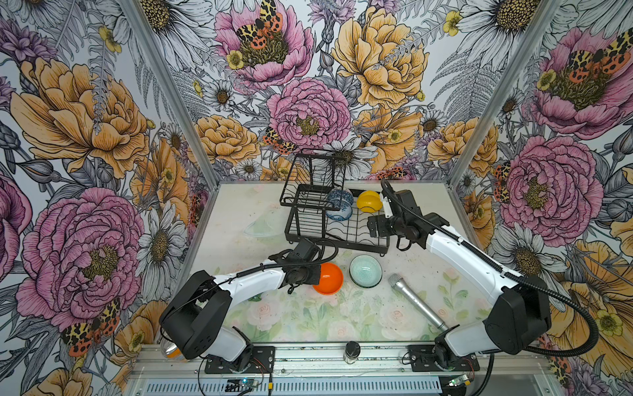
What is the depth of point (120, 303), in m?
0.696
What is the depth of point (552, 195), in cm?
74.1
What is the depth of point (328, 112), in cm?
100.1
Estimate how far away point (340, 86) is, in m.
0.927
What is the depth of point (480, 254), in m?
0.499
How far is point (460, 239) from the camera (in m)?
0.540
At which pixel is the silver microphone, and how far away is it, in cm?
(396, 280), 87.4 cm
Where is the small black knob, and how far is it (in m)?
(352, 348), 0.686 m
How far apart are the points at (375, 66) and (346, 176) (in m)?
0.525
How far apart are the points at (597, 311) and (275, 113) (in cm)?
114.2
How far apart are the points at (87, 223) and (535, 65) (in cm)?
134.3
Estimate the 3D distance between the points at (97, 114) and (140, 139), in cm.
15.0
